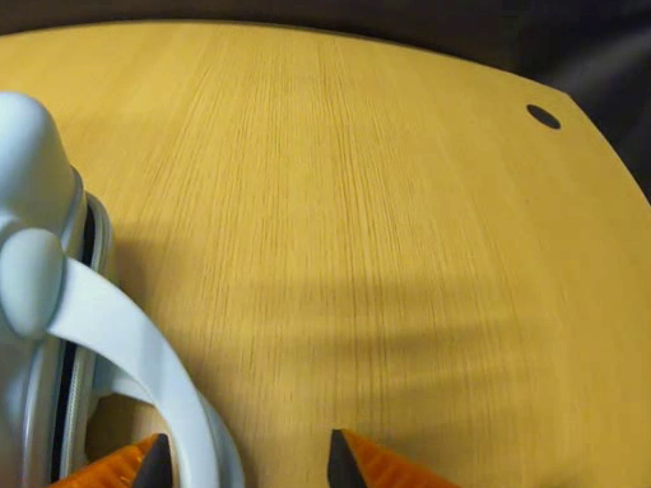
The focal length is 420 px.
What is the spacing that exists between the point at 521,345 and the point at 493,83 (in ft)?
1.446

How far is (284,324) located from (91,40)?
1.579 feet

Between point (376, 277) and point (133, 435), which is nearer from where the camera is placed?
point (133, 435)

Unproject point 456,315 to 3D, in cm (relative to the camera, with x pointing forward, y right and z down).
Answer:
(26.8, 9.2, 5.3)

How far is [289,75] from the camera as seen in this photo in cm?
40.7

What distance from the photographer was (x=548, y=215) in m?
0.362

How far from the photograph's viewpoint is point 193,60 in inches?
15.67

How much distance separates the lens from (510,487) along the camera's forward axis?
0.200 m

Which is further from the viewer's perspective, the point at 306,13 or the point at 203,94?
the point at 306,13

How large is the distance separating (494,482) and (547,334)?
0.435 feet

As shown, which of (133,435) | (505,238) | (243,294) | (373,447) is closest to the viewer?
(373,447)

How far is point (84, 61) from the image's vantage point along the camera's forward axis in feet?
1.216

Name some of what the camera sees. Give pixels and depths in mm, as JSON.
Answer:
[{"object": "handle", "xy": [176, 401], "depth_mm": 124}, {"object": "table", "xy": [407, 259], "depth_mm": 287}]

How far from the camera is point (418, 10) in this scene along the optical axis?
0.469m

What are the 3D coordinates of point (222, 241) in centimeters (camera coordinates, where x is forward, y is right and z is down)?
(26.2, -6.8, -0.2)

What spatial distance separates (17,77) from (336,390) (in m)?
0.500

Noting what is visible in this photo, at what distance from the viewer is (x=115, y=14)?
43.0 centimetres

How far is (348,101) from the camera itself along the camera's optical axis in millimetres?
397
